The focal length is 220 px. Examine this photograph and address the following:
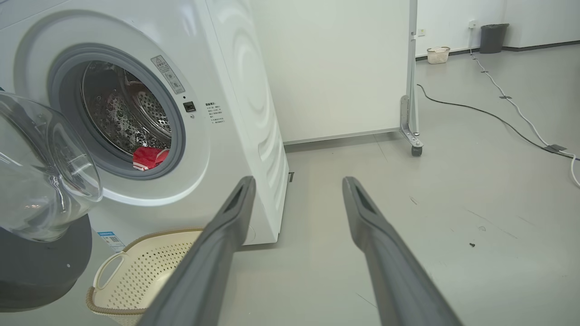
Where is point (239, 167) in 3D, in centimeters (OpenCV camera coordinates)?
(-12.0, -3.0, 53.6)

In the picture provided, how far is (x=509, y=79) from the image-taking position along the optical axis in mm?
1533

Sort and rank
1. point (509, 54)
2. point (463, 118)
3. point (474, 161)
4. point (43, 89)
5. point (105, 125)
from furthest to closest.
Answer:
point (509, 54) > point (463, 118) > point (474, 161) > point (105, 125) > point (43, 89)

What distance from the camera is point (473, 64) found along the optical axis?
2015 mm

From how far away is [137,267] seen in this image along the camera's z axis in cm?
62.0

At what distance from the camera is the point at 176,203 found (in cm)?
61.2

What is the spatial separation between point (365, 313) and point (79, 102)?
0.845 meters

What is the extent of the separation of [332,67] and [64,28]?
82.8cm

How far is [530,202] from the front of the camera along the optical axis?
0.655m

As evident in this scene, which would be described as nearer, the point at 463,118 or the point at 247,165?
the point at 247,165

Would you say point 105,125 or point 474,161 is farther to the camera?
point 474,161

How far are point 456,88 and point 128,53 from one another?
1952 millimetres

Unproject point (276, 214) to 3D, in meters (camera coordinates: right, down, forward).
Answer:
(-0.042, 0.108, 0.706)

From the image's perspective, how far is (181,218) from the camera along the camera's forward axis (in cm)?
64.4

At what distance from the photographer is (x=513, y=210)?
0.644 m

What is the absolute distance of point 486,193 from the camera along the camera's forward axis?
724mm

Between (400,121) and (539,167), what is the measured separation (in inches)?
20.89

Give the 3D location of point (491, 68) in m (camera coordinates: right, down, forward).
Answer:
(1.676, -0.920, 1.787)

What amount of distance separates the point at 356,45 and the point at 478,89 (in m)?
1.200

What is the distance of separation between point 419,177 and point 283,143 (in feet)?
2.067

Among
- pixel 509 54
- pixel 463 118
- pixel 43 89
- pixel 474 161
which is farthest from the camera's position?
pixel 509 54

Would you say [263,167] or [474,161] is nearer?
[263,167]

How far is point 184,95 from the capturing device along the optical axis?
468 millimetres
